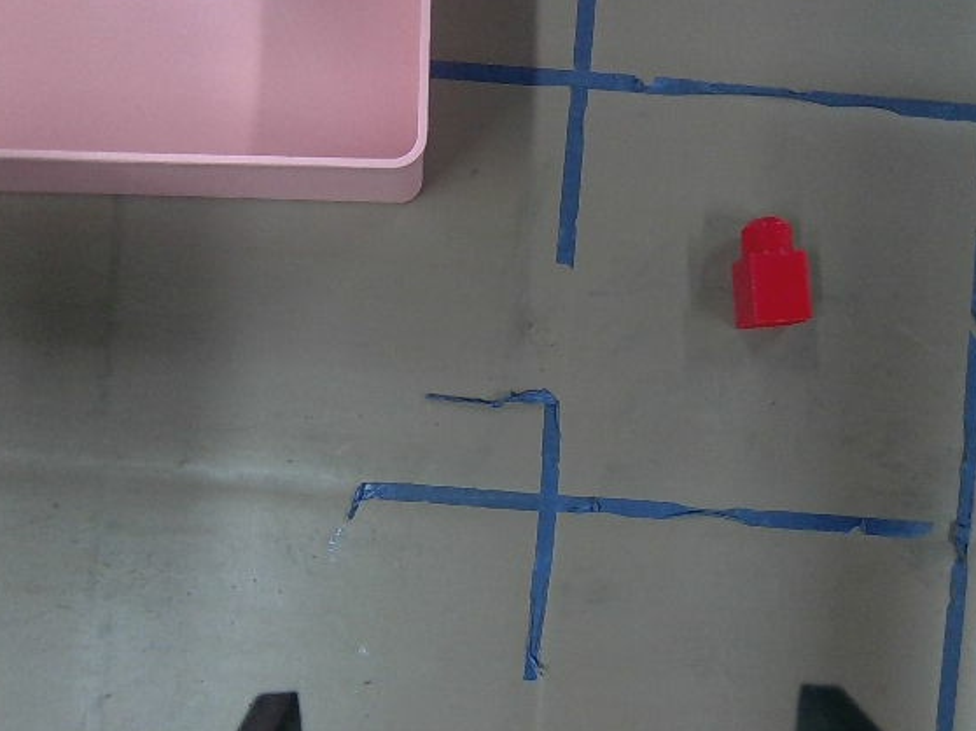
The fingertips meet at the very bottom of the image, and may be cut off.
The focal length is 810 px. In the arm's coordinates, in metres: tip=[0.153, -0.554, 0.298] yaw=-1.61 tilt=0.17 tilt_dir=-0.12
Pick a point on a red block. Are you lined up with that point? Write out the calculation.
Red block: pixel (770, 273)
Where the gripper would land: (501, 545)
Error right in the picture ≈ 0.142 m
Error up in the picture ≈ 0.145 m
Picture right, in the arm's axes = (cos(yaw), sin(yaw)) = (cos(-1.61), sin(-1.61)) = (-0.039, -0.999)
Picture up, in the arm's axes = (-sin(yaw), cos(yaw)) = (0.999, -0.039)
Move = error right × picture right + error up × picture up = 0.142 × (-0.039, -0.999) + 0.145 × (0.999, -0.039) = (0.139, -0.148) m
New position = tip + move = (0.153, -0.554) + (0.139, -0.148) = (0.292, -0.702) m
Length of the move = √(0.139² + (-0.148)²) = 0.203 m
Lined up (within 0.02 m)? 0.203 ≥ 0.02, so no
